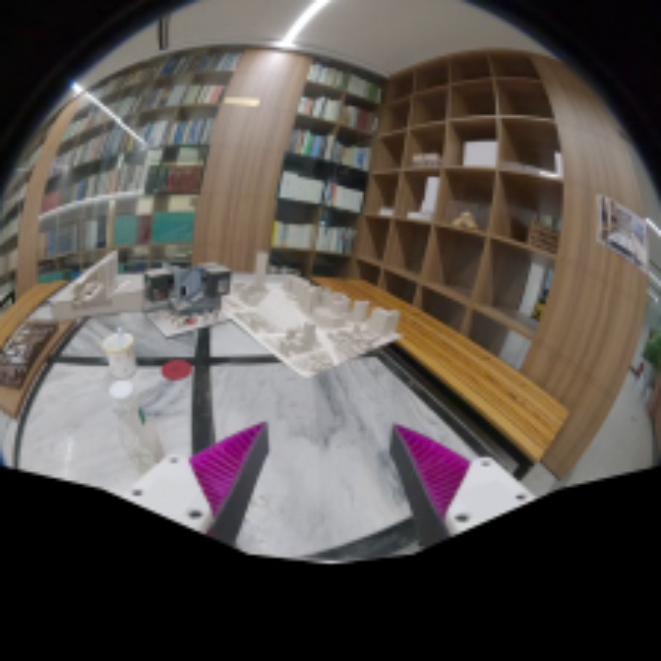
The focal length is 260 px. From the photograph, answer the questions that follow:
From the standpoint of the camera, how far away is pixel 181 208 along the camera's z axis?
1995mm

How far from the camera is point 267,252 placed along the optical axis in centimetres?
235.7

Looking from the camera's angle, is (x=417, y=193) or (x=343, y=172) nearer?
(x=417, y=193)

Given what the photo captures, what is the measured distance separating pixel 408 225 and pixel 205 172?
200.4cm

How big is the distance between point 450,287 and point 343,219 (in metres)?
1.584

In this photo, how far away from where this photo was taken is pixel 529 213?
142.8 centimetres

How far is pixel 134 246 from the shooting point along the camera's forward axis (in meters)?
1.822

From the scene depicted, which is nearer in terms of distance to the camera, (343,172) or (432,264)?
(432,264)

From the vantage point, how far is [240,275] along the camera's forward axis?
165.0 cm

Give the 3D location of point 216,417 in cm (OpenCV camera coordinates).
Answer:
(-24.4, 18.8, 49.3)

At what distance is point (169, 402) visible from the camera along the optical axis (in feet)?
1.602

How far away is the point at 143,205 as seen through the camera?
1.708m

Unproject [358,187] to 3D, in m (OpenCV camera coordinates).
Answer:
(0.357, -1.834, 2.958)

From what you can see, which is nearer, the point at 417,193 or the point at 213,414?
the point at 213,414

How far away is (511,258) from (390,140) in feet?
5.813

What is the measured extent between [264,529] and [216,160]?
255.7 centimetres

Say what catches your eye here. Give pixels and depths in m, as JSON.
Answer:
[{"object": "small white cup", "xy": [128, 393], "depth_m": 0.226}, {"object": "table", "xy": [340, 444], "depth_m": 0.496}, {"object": "pale bottle", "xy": [122, 358], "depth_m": 0.480}, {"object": "wooden bench", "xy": [467, 367], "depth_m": 1.107}]

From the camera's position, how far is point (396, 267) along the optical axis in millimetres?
2424
